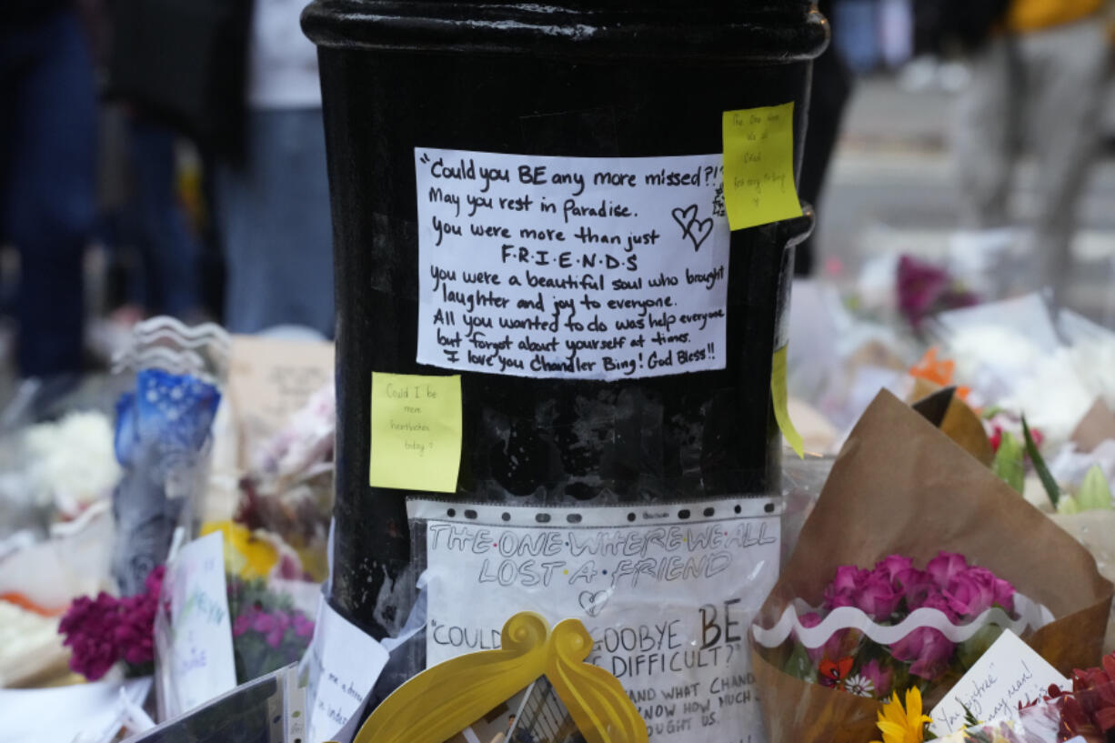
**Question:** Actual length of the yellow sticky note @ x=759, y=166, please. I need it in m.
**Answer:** 0.076 metres

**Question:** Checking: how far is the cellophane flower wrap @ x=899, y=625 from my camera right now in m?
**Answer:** 1.160 metres

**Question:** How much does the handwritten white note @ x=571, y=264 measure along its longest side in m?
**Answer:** 0.196 metres

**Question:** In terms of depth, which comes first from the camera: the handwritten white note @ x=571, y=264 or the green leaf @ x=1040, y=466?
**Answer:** the handwritten white note

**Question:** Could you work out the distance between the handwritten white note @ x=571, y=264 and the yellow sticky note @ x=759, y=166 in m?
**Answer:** 0.144 metres

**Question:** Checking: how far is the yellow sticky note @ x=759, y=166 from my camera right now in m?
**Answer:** 1.167 metres

